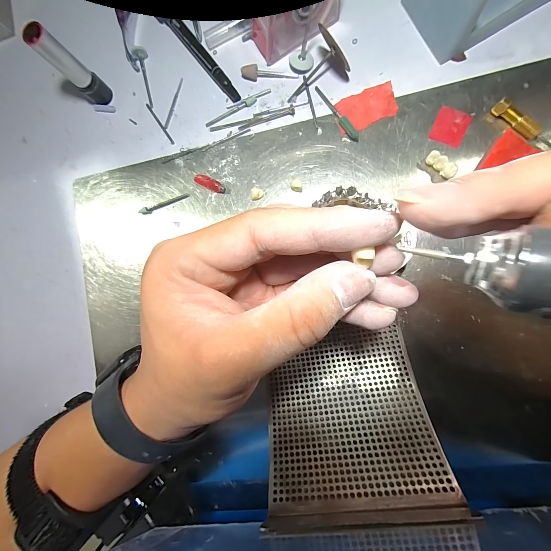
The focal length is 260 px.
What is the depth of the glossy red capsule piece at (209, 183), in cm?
20.9
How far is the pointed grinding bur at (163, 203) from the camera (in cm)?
21.6
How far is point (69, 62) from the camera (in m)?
0.19
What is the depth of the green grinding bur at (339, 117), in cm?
19.5
